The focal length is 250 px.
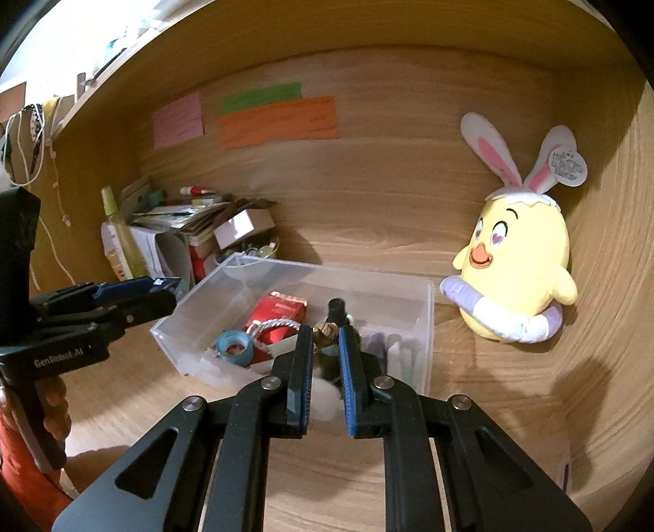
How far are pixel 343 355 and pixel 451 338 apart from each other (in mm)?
238

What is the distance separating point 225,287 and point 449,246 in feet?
1.09

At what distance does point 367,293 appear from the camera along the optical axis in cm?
29.1

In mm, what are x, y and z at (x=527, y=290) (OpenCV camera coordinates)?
(200, 18, 185)

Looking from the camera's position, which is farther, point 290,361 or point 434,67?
point 434,67

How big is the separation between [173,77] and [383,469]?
575mm

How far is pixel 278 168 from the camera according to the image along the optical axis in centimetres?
36.9

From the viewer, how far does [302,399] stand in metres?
0.07

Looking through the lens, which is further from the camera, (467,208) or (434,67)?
(467,208)

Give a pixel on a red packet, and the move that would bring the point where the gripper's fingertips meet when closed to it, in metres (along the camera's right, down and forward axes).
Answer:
(278, 313), offset (-0.053, 0.013, 0.169)

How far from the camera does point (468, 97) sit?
0.747 ft

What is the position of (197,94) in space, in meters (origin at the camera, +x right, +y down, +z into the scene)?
(-0.220, -0.312, 0.323)

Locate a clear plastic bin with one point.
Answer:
(425,311)

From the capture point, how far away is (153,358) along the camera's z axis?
275mm

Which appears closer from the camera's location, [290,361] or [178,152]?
[290,361]

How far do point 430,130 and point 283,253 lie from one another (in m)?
0.31

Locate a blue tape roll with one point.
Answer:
(234, 347)

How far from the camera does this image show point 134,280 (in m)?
0.17

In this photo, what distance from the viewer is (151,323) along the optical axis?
1.090 feet

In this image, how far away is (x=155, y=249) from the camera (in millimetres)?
306
